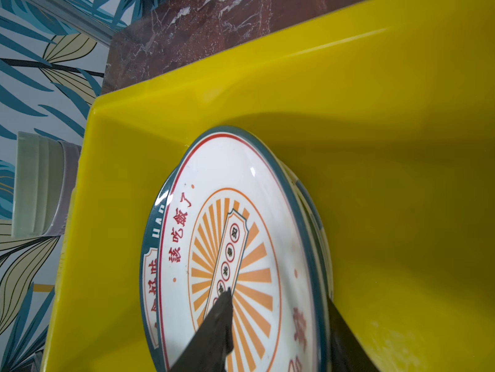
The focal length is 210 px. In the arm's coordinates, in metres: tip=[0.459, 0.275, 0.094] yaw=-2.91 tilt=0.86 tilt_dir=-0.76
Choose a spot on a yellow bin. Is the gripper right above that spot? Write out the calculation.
Yellow bin: at (417, 87)
Where the gripper would land: (275, 297)
Error right in the image: about 0.067 m
Error up in the image: about 0.078 m
Image right, in the arm's axes = (cos(yaw), sin(yaw)) = (cos(-2.91), sin(-2.91)) = (-0.973, -0.230)
Image up, in the arm's axes = (-sin(yaw), cos(yaw)) = (0.230, -0.973)
Move = error right * image right + error up * image up = 0.067 * (-0.973, -0.230) + 0.078 * (0.230, -0.973) = (-0.047, -0.091) m
New position = tip + move = (0.459, 0.275) + (-0.047, -0.091) = (0.412, 0.184) m
Length of the move = sqrt((-0.047)^2 + (-0.091)^2) = 0.102 m
Lined up (within 0.02 m)? 0.102 >= 0.02, so no
